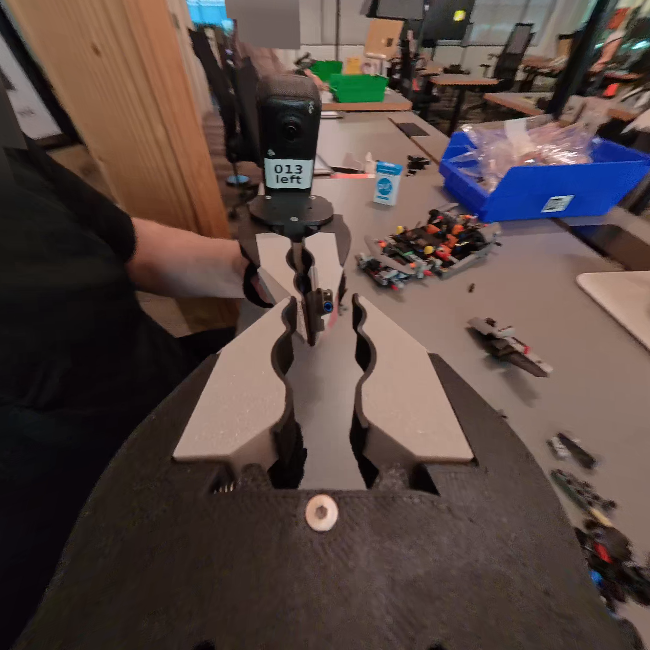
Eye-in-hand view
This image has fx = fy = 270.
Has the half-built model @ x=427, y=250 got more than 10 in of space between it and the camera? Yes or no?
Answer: yes
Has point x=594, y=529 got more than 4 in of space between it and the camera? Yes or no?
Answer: yes
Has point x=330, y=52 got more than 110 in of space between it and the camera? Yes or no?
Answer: yes
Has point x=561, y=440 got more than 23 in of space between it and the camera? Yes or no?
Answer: no
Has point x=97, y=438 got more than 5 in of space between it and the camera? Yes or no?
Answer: yes
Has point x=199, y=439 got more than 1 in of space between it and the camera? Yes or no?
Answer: yes
